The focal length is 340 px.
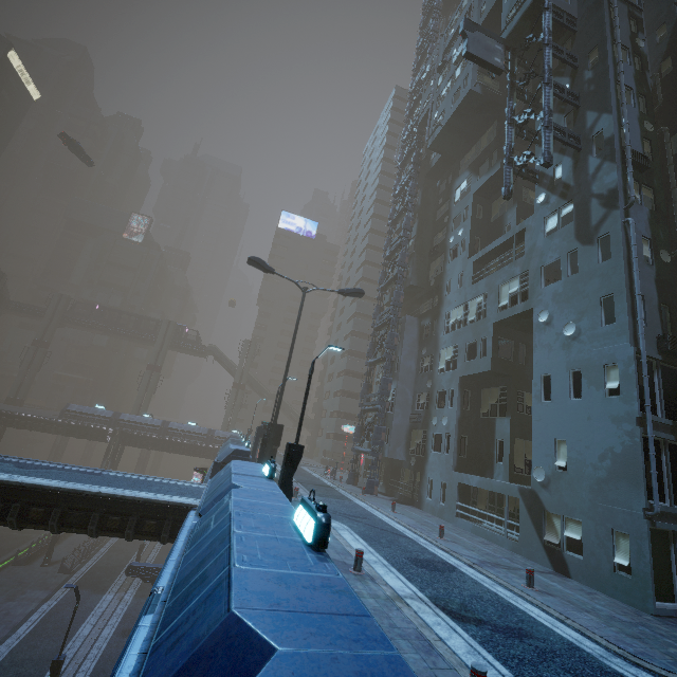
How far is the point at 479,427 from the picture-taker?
857 inches

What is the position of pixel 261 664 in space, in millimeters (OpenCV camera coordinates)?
(-500, 2130, 2209)

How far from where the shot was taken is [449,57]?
3147 cm

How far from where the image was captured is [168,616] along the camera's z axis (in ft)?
11.4

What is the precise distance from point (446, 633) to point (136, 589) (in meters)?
34.6

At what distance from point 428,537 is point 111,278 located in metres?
77.9

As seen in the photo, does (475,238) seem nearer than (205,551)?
No

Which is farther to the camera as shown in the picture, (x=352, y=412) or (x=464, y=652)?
(x=352, y=412)

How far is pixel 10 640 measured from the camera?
21.4m

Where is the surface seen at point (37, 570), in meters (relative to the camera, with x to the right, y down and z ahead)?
(-26.80, 20.67, 30.14)

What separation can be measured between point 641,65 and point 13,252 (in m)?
107

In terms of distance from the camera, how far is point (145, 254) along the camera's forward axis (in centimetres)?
7331

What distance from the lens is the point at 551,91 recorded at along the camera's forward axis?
1784 centimetres

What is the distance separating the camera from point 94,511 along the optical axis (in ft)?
45.2

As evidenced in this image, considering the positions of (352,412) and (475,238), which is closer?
(475,238)

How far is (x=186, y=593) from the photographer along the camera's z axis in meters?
3.66

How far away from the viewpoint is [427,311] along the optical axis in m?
29.3

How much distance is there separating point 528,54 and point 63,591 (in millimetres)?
53275

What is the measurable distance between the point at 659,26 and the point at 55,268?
9434cm

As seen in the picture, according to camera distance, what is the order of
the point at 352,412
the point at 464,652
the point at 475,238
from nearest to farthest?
the point at 464,652
the point at 475,238
the point at 352,412

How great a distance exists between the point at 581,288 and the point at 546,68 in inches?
492

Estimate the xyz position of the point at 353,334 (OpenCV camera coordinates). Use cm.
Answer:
(235, -57, 5191)

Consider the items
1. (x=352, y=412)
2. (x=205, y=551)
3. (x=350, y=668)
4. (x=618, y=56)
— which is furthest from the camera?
(x=352, y=412)
